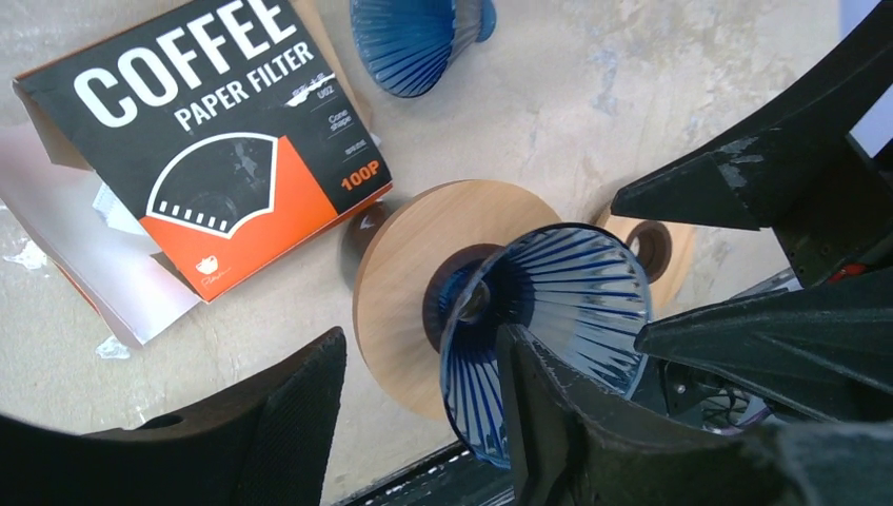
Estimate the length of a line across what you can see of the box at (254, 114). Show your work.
Actual size ≈ 12.7 cm
Endpoints: (112, 189), (335, 73)
Size in pixels = √((335 − 112)² + (189 − 73)²) = 251 px
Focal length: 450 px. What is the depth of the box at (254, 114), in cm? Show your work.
Distance = focal length × actual size ÷ size in pixels = 450 × 12.7 ÷ 251 = 22.8 cm
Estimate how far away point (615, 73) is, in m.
0.400
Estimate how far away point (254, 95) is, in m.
0.242
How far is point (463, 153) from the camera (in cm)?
35.4
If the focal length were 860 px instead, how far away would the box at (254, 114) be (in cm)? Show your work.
Distance = focal length × actual size ÷ size in pixels = 860 × 12.7 ÷ 251 = 43.5 cm
